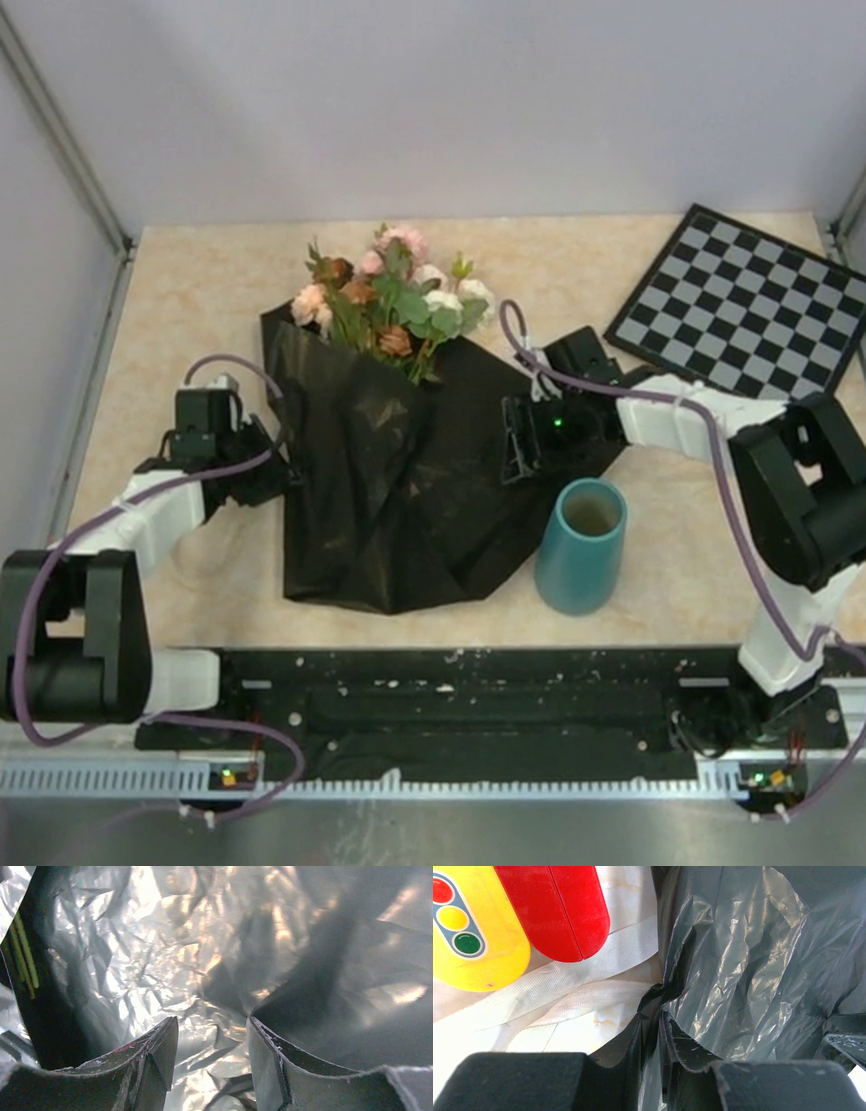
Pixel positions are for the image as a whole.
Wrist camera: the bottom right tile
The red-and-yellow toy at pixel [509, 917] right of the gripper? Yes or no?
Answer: no
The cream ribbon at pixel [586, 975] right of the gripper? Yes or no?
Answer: no
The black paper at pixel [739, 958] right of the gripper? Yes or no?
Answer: yes
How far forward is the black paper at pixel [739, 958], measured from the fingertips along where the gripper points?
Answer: 2.7 inches or so.
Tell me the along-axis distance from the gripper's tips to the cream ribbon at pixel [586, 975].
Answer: It's 0.7 inches.
